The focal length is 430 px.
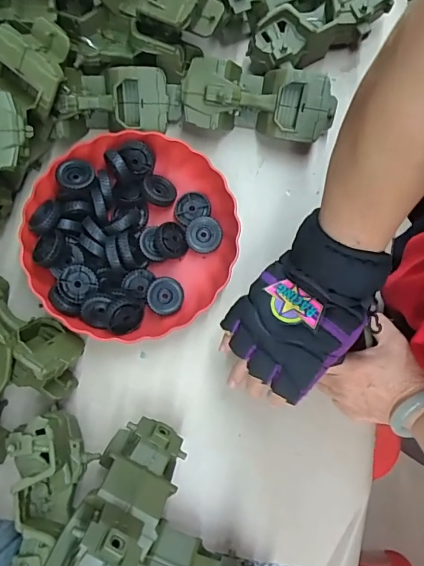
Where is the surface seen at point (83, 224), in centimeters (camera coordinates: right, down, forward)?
(-14.8, -6.7, 49.4)

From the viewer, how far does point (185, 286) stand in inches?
20.30

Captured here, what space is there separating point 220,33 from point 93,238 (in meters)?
0.33

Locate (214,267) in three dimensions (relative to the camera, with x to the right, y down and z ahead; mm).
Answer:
(3, -19, 512)

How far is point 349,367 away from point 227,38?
1.496 ft

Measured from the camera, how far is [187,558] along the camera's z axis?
419 millimetres

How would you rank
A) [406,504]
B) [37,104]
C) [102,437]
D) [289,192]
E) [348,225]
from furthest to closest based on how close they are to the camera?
1. [406,504]
2. [289,192]
3. [102,437]
4. [37,104]
5. [348,225]

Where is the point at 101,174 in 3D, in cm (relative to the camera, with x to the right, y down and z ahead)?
(-13.5, -13.3, 52.5)

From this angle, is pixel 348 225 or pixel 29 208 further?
pixel 29 208

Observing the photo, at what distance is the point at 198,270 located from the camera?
0.52m

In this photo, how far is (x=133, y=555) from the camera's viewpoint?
34.9 cm

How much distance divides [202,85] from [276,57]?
0.326 ft

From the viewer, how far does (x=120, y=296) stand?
47.7 cm

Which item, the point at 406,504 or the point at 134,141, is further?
the point at 406,504

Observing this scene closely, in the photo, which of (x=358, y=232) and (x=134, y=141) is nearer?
(x=358, y=232)

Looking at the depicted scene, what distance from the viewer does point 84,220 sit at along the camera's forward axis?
497 millimetres

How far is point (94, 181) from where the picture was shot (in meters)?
0.50

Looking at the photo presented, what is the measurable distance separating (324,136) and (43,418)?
1.552ft

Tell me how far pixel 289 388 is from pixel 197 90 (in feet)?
1.17

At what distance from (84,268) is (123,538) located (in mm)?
267

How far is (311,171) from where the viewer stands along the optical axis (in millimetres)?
554

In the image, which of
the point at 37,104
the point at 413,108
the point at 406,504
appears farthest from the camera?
the point at 406,504

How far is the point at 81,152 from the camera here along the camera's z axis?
0.51m
